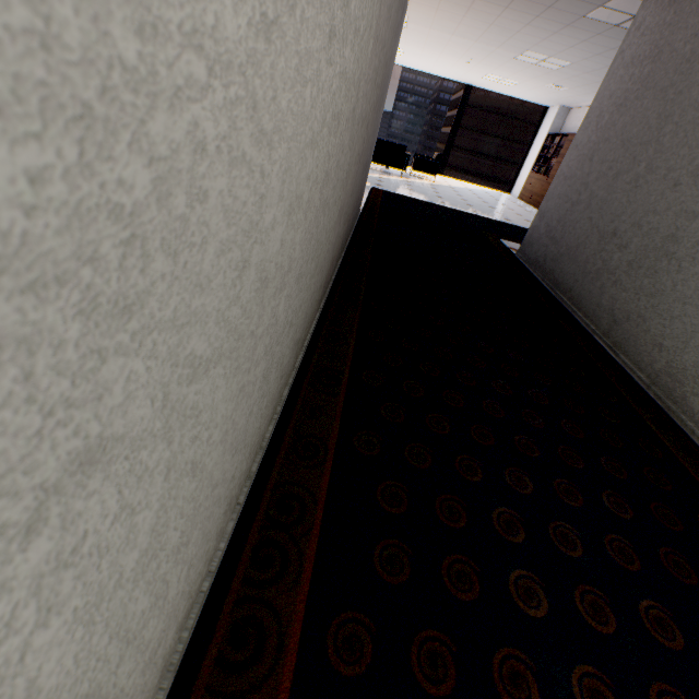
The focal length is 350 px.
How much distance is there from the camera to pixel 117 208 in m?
0.25

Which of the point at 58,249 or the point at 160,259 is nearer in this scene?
the point at 58,249

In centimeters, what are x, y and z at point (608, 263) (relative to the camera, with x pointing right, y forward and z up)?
(228, 308, 76)

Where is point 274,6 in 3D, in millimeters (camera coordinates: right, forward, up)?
(-93, 433, 425)

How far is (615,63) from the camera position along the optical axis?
147 inches

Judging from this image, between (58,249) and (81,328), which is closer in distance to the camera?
(58,249)

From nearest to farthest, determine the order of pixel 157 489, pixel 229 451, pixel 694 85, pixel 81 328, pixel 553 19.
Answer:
pixel 81 328
pixel 157 489
pixel 229 451
pixel 694 85
pixel 553 19

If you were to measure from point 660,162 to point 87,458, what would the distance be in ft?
13.2

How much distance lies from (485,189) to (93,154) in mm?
15576

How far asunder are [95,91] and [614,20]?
24.5ft

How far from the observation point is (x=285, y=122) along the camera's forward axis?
1.94 feet

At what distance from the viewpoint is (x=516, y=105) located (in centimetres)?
5738

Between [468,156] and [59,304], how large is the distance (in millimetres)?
73600

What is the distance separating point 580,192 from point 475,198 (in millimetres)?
6990

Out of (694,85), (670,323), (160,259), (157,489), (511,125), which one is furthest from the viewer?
(511,125)

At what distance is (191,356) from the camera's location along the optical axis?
0.45 metres

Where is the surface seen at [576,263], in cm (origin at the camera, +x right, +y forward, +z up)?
(230, 355, 87)

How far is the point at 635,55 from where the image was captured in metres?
3.45

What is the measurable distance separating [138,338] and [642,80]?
4.82 m

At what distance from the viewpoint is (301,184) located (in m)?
0.83

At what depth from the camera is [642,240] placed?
2768 millimetres

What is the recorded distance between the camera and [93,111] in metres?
0.21

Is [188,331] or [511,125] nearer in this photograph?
[188,331]
